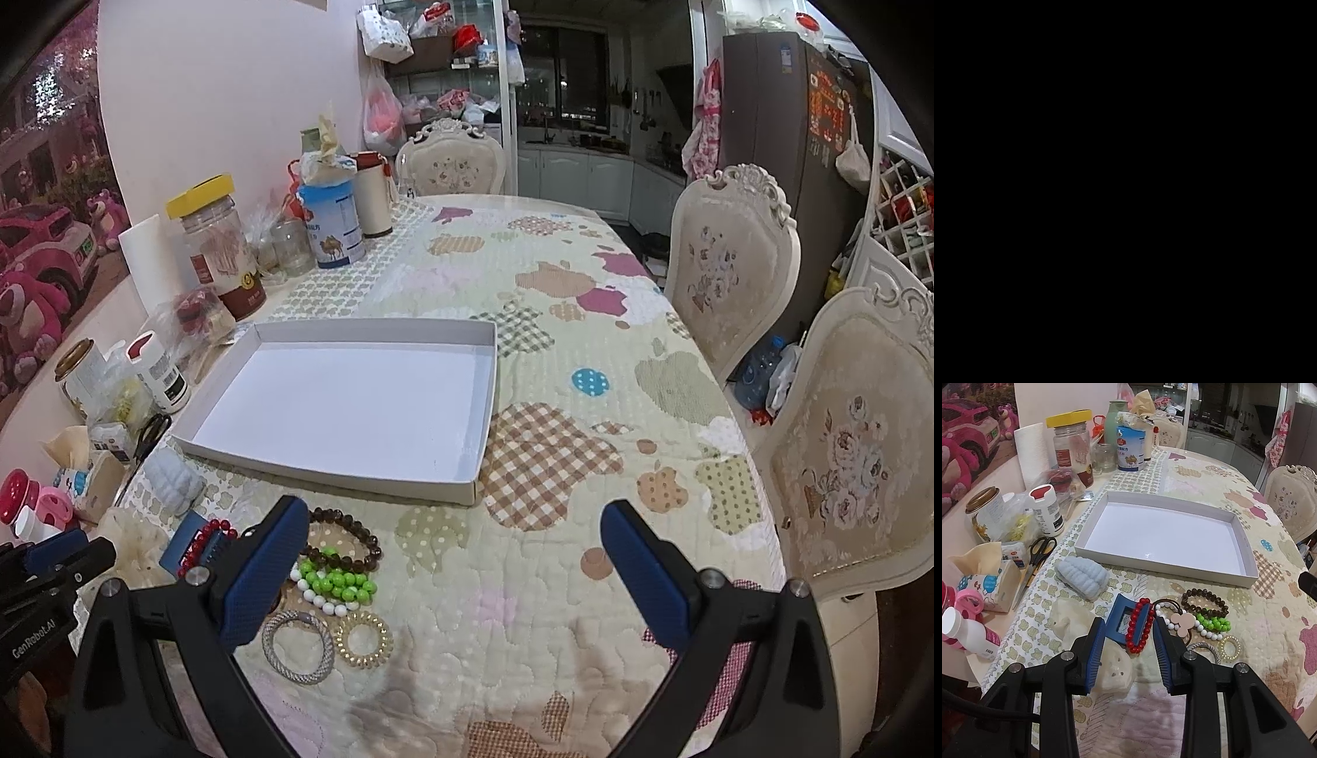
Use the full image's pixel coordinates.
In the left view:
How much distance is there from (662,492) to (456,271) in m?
0.45

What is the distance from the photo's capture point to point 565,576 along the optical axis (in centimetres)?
22.3

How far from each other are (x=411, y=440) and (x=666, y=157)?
11.086ft

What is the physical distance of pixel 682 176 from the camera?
1.77 m

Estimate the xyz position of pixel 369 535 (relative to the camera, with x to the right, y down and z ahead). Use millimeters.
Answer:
(-61, 105, 254)

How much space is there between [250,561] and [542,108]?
403.8cm

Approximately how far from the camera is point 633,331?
414 millimetres

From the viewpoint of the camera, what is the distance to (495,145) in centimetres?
127.9

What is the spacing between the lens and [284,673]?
17.7 cm

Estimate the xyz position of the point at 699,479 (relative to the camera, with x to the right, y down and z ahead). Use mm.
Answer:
(225, 73, 259)

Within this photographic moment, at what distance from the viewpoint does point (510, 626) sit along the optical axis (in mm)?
202

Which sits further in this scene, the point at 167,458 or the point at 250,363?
the point at 250,363

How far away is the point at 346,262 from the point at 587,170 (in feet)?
9.94

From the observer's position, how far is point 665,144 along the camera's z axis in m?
2.23

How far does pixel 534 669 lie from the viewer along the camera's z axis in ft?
0.58

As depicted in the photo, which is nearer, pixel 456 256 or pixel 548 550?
pixel 548 550

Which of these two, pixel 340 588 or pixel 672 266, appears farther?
pixel 672 266

